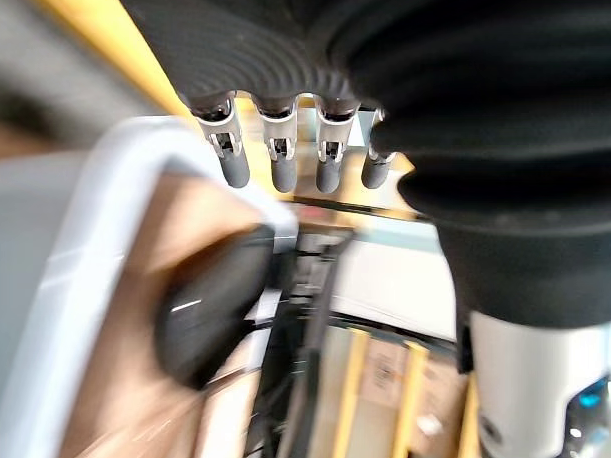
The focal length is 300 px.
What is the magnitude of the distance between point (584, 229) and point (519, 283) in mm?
18

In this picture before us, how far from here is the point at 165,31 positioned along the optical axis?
0.218ft

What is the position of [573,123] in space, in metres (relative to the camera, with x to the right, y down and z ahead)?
(0.037, -0.014, 0.040)

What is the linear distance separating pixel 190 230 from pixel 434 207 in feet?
0.93

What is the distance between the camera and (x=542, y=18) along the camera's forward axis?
36 mm

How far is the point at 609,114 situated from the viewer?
1.54 inches

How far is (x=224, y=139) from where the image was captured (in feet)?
0.46

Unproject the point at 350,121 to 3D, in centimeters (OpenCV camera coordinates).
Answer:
(2.0, -4.7, 13.1)

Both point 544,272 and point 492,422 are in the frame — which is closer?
point 544,272

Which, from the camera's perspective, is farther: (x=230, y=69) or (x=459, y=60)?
(x=230, y=69)

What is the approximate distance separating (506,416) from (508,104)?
0.255 feet

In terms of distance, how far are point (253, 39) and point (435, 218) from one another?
0.05m

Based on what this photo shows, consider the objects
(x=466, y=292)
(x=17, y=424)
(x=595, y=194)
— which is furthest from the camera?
(x=17, y=424)

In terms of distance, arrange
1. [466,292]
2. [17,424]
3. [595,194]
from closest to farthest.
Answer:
[595,194] → [466,292] → [17,424]

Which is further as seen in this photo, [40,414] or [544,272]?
[40,414]

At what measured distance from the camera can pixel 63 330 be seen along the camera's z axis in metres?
0.22

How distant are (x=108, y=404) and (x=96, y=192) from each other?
17.4 cm

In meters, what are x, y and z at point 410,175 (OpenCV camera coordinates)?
(0.024, -0.012, 0.069)

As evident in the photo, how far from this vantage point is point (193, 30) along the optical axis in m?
0.06

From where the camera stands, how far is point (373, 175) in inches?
6.32

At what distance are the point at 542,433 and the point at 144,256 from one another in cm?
28.3

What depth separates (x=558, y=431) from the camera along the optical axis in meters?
0.07

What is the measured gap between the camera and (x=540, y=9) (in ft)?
0.12
